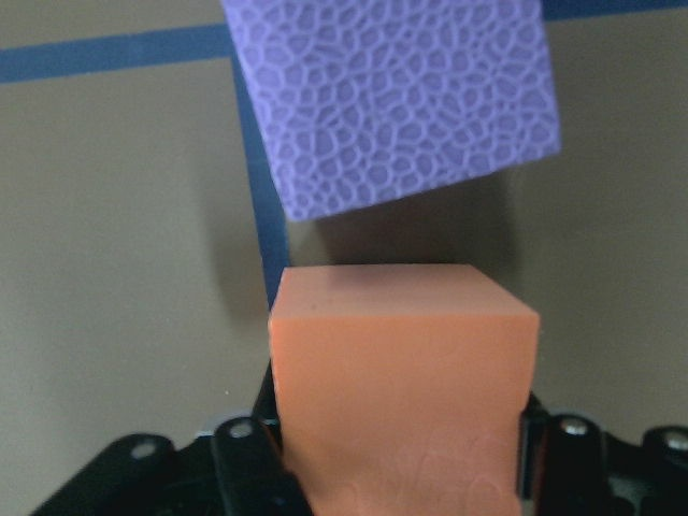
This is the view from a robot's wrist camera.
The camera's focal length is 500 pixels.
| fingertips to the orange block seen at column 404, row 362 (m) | 0.048 |
